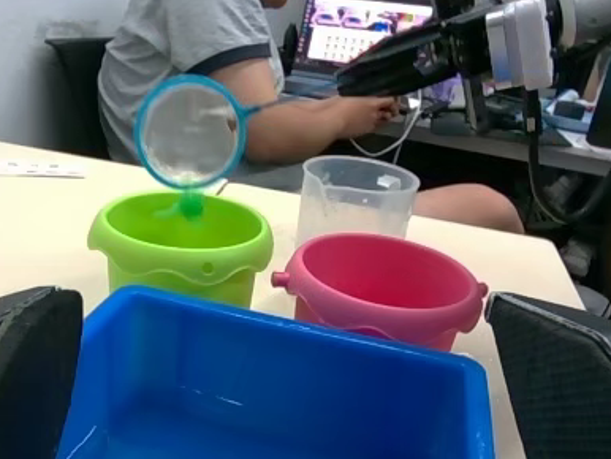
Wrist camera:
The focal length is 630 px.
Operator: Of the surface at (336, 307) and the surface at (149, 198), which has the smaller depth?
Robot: The surface at (336, 307)
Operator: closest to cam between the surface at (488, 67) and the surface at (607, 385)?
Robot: The surface at (607, 385)
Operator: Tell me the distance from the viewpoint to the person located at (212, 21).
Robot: 40.0 in
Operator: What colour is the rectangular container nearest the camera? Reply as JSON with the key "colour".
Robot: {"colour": "blue"}
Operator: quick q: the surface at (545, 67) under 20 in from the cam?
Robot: Yes
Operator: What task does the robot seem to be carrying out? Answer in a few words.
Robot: Scooping something with a net
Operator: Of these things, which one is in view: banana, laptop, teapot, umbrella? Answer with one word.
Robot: Laptop
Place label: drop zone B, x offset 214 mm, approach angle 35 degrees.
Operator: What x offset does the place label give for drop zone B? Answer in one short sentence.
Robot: The x offset for drop zone B is 214 mm.
